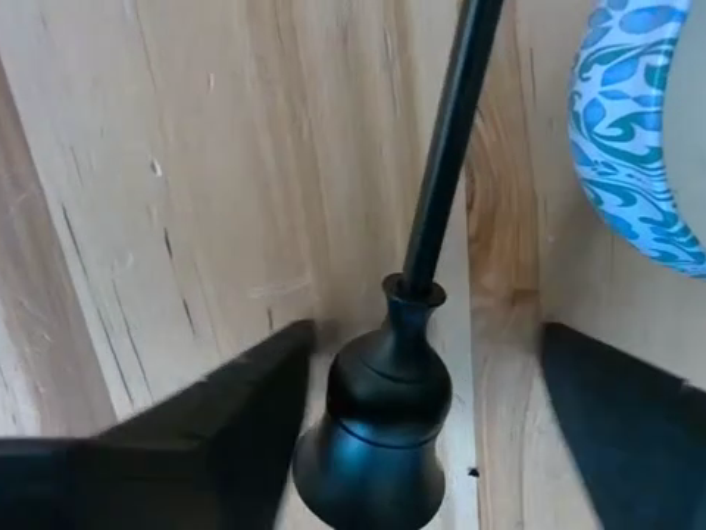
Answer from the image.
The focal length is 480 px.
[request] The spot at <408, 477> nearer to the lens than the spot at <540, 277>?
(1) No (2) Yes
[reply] 2
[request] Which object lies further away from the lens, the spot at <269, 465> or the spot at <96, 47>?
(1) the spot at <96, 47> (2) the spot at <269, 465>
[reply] 1
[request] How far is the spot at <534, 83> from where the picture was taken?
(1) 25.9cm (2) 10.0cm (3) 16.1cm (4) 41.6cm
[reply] 2
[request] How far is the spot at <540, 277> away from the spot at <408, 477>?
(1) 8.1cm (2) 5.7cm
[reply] 2
